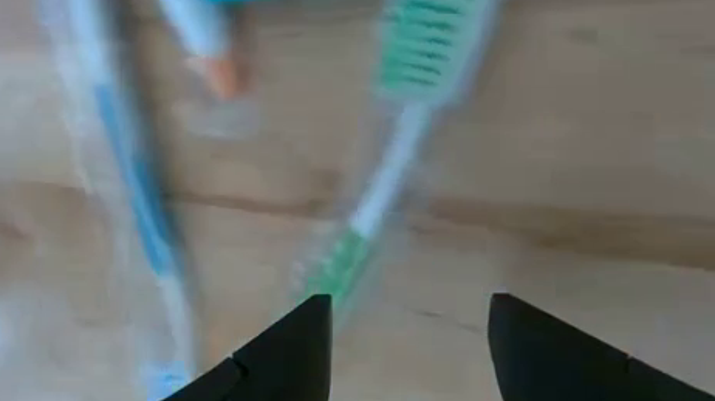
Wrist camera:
The green toothbrush at (x=395, y=141) appears at a camera distance of 11 cm.
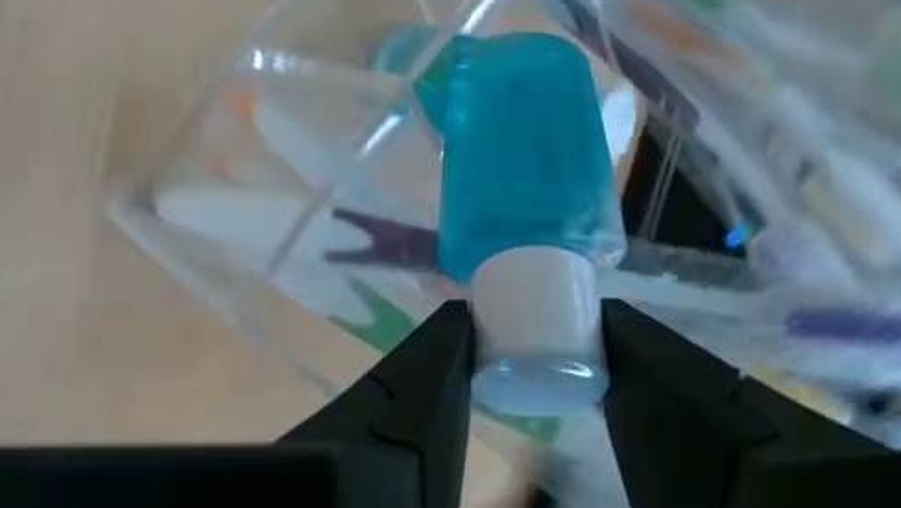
The blue toothpaste tube at (x=516, y=145) appears at a camera distance of 11 cm.
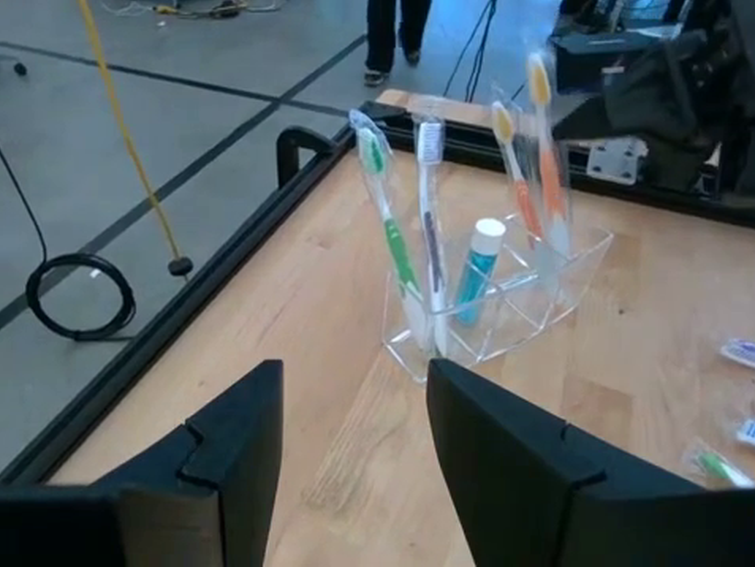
The blue toothpaste tube at (x=478, y=271) appears at a camera distance of 38 cm.
